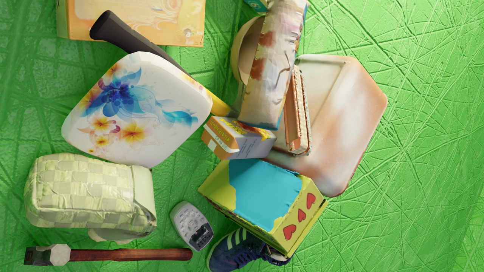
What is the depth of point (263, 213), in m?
0.598
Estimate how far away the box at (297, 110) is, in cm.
63.5
